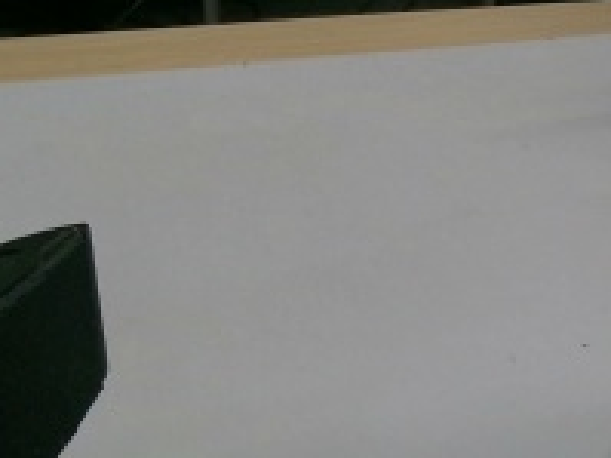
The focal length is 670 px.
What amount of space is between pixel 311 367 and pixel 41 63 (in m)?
0.287

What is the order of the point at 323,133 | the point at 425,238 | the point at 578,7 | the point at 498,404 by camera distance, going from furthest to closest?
the point at 578,7, the point at 323,133, the point at 425,238, the point at 498,404

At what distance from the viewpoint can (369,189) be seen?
11.72 inches

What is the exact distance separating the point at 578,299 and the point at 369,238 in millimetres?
86

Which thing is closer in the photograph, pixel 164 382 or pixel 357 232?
pixel 164 382

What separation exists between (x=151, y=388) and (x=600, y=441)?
0.468ft

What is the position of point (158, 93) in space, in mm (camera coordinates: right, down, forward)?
(-74, -69, 355)

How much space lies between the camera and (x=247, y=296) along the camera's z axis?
246mm

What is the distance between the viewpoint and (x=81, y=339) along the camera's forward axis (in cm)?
8.7

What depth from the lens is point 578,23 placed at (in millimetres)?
494

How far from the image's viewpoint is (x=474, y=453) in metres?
0.198

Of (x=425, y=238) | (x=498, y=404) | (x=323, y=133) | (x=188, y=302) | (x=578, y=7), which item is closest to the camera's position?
(x=498, y=404)

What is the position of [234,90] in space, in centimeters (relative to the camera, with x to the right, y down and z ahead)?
(-3.6, -7.3, 36.0)

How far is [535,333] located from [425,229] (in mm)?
67

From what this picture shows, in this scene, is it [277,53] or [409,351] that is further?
[277,53]

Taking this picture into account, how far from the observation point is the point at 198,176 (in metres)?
0.301

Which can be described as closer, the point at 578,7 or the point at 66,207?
the point at 66,207

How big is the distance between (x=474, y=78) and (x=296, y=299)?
0.665ft

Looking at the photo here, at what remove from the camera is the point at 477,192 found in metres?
0.297

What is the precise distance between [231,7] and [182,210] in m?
1.769

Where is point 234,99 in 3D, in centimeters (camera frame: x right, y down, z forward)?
(-3.5, -6.7, 35.3)

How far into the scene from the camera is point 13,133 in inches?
12.73

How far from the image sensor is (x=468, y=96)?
36.3 cm
